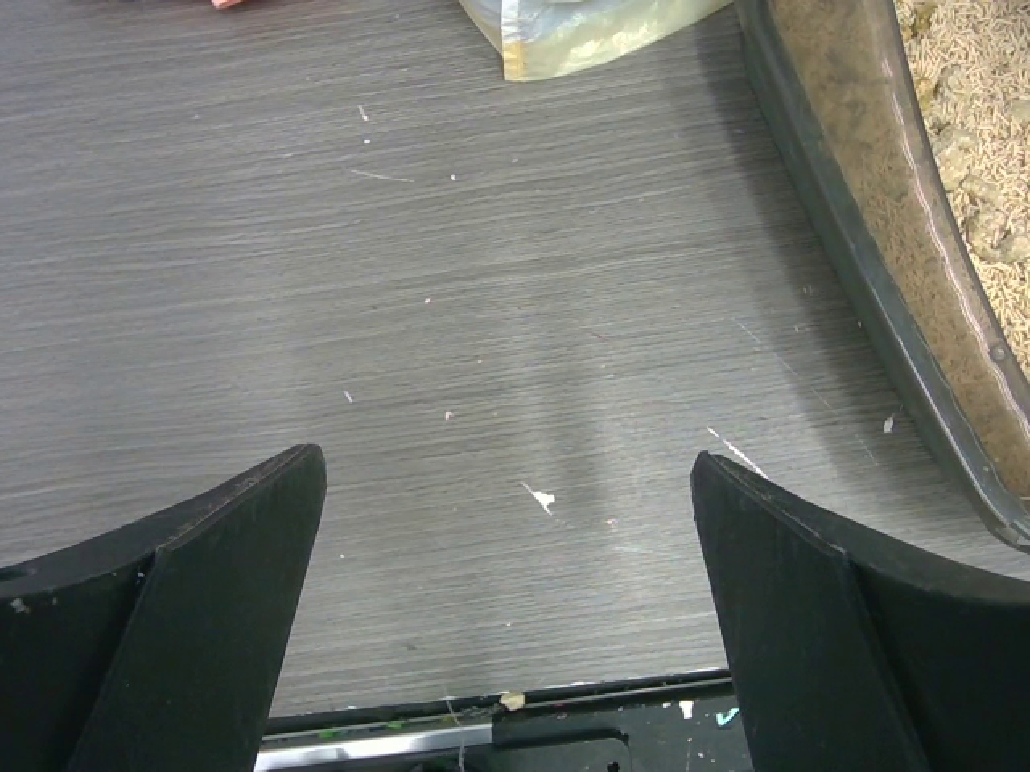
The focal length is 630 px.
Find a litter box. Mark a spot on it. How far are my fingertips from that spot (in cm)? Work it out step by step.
Where the fingertips would meet: pixel (506, 460), depth: about 14.9 cm
Litter box: pixel (828, 65), depth: about 27.5 cm
Ahead = object depth - fingertip depth = 27.5 - 14.9 = 12.6 cm
Right of the fingertips: about 14.0 cm
Down from the fingertips: about -16.0 cm
Distance = sqrt(ahead^2 + right^2 + down^2) = sqrt(12.6^2 + 14.0^2 + (-16.0)^2) = 24.7 cm
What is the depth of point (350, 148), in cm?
36.2
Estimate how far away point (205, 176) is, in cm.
36.5
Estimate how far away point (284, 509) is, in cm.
12.2
